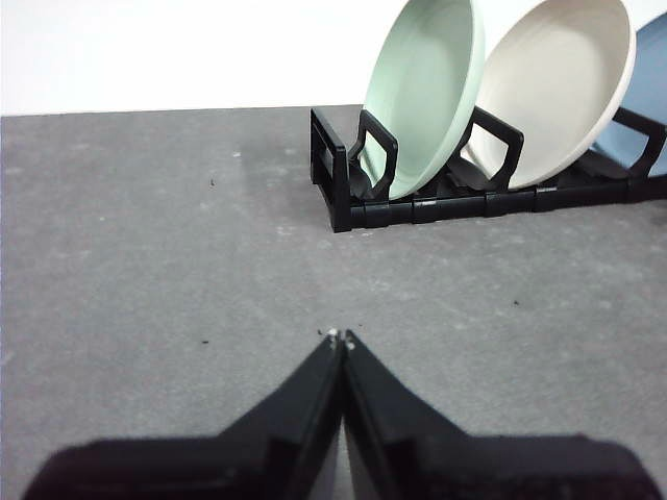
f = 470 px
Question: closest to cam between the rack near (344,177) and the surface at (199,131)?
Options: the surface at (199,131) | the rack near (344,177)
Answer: the rack near (344,177)

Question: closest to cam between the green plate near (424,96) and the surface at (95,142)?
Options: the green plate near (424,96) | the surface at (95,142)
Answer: the green plate near (424,96)

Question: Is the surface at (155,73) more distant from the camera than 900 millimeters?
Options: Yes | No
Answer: No

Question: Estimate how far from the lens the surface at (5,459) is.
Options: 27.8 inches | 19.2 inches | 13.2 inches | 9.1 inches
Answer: 9.1 inches

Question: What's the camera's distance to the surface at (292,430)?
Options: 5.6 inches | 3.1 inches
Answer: 3.1 inches

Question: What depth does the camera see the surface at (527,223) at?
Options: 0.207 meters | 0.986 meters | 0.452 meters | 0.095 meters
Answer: 0.452 meters

